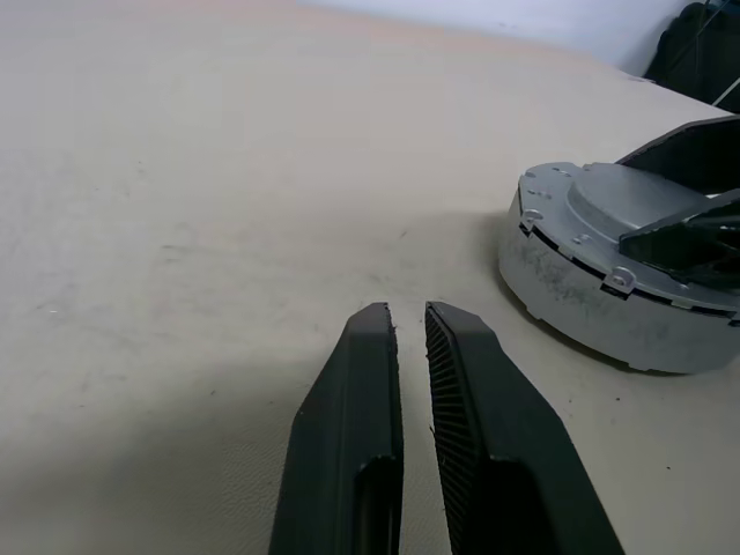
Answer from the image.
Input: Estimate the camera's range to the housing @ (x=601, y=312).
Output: From where the picture was taken, the housing @ (x=601, y=312) is about 136 mm away.
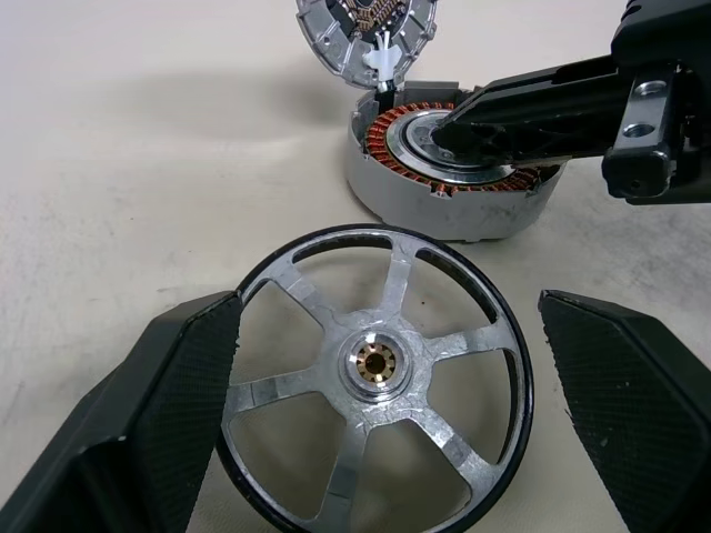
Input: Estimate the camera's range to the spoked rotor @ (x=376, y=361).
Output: From where the picture was taken, the spoked rotor @ (x=376, y=361) is about 116 mm away.
